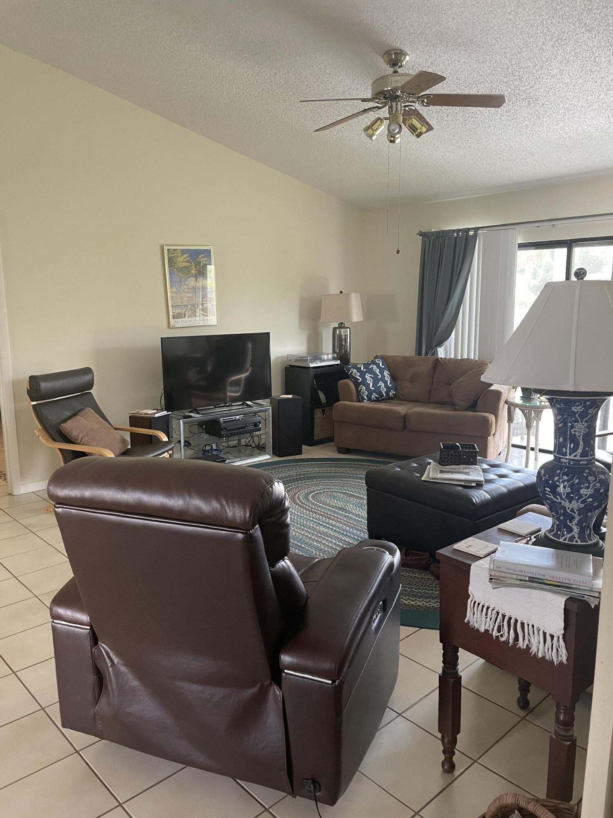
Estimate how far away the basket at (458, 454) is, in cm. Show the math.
Edge pixels: (438, 454), (478, 454)
Actual size ≈ 24.8 cm
Apparent size = 478 - 438 = 40 px
Focal length ≈ 610 px
Distance = focal length · actual size / apparent size = 610 · 24.8 / 40 = 378.2 cm
